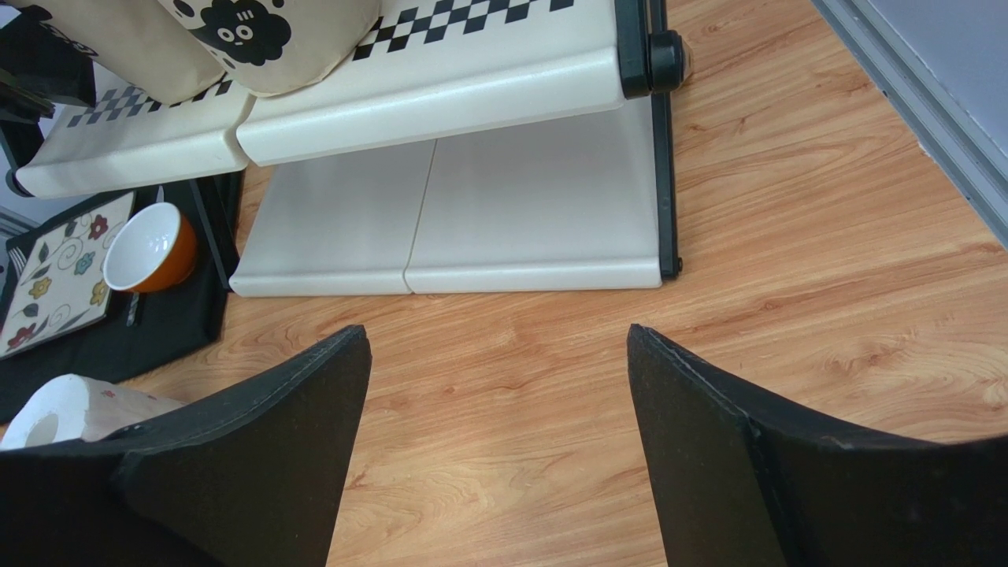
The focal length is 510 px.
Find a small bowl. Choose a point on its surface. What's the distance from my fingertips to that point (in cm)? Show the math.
Where the fingertips would meet: at (495, 340), depth ≈ 14.9 cm
Small bowl: at (148, 264), depth ≈ 61.6 cm
Forward = object depth - fingertip depth = 61.6 - 14.9 = 46.7 cm
Right of the fingertips ≈ -42.7 cm
Down from the fingertips ≈ -3.8 cm
Straight-line distance = √(forward² + right² + down²) = √(46.7² + (-42.7)² + (-3.8)²) = 63.4 cm
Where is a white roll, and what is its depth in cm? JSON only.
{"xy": [79, 408], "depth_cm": 42.8}
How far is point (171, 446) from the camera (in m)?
0.066
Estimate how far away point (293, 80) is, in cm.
28.9
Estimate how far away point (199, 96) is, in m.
0.349
